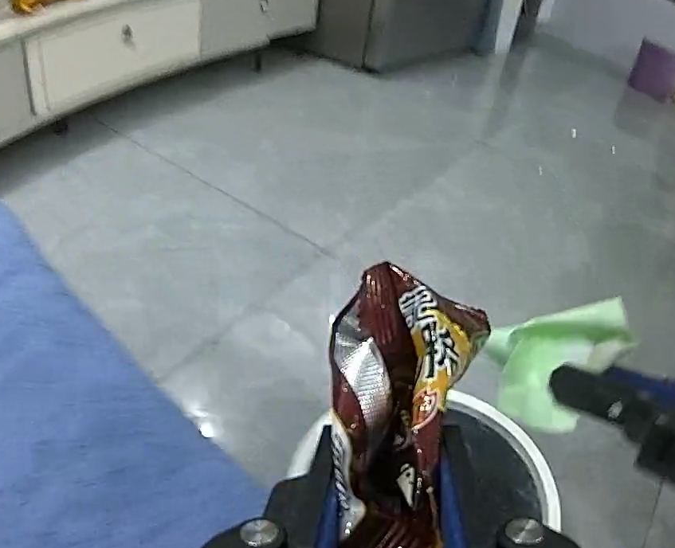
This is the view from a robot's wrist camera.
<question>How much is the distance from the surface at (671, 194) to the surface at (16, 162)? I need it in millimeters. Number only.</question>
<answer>2276</answer>
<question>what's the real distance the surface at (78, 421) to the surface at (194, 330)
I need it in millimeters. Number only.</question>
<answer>673</answer>
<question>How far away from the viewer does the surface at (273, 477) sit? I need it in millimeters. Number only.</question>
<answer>660</answer>
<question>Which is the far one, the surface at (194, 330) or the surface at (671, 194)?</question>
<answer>surface at (671, 194)</answer>
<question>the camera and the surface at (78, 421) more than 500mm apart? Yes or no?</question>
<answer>No.</answer>
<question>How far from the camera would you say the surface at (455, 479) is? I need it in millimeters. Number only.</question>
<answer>89</answer>
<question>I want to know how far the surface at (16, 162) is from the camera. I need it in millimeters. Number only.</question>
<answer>1222</answer>
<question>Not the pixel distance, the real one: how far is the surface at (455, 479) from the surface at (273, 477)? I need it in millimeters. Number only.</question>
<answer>634</answer>
